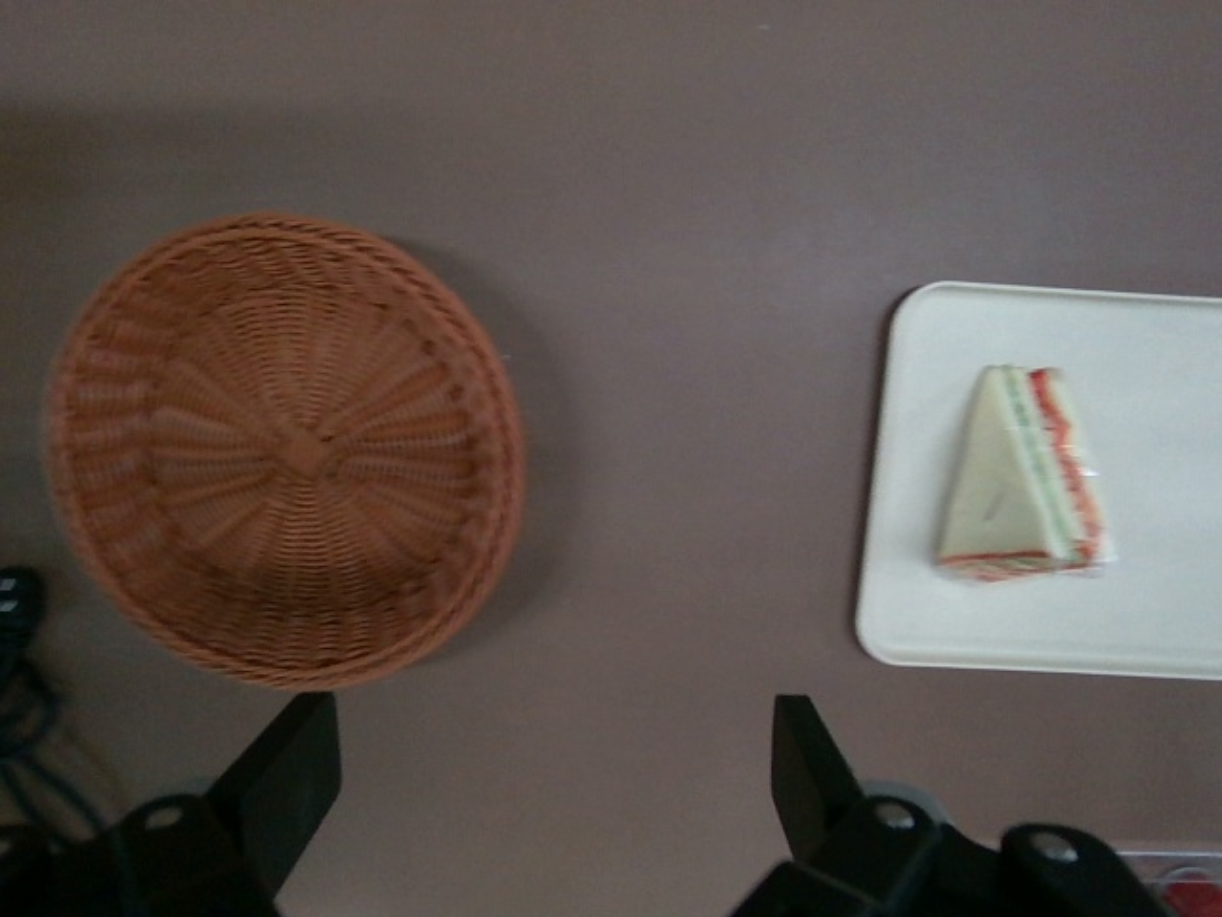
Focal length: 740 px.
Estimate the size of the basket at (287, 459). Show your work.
Real span ~ 28.6 cm
Edge pixels: (135, 262), (439, 642)
Apparent span = sqrt((439 - 135)**2 + (642 - 262)**2) = 487 px
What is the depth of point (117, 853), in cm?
9.7
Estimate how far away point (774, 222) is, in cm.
47.8
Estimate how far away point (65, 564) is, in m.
0.512
